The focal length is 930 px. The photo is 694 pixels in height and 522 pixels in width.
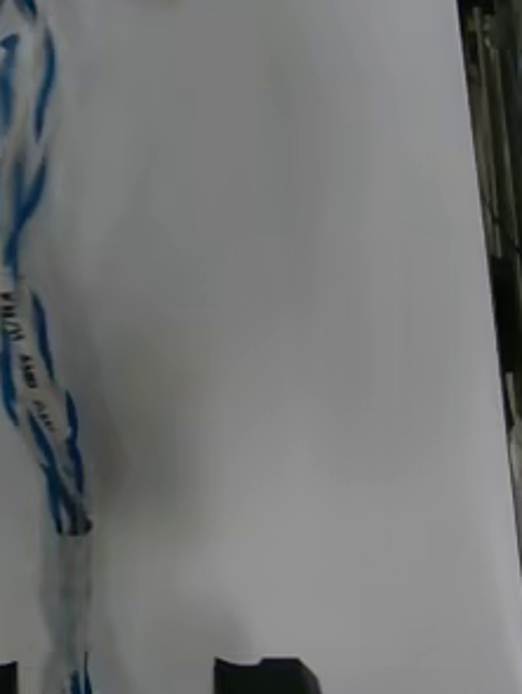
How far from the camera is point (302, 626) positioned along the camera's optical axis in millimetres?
134

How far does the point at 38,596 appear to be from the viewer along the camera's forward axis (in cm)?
12.7

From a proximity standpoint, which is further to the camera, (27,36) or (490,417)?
(490,417)

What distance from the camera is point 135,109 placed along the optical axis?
4.25 inches

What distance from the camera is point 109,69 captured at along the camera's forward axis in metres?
0.106

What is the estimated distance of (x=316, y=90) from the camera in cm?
11.0

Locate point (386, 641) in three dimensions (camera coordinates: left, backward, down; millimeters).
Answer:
(-17, -137, 40)

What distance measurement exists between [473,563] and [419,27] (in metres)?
0.072

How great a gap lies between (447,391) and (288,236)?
1.17 inches

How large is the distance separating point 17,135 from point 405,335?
5.5 centimetres

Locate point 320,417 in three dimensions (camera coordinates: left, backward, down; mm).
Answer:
(-7, -125, 9)

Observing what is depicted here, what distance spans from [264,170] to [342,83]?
0.014 metres

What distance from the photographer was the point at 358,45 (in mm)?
109

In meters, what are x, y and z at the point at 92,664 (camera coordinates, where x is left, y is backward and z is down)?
(0.023, -0.132, 0.044)

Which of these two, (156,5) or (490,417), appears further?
(490,417)

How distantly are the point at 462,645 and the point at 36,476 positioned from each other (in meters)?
0.064

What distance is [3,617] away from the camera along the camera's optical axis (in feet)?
0.419

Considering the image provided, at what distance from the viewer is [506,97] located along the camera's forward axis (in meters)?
0.111

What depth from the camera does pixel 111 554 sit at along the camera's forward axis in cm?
12.7

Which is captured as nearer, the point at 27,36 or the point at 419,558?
the point at 27,36

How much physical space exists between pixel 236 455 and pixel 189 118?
0.145ft
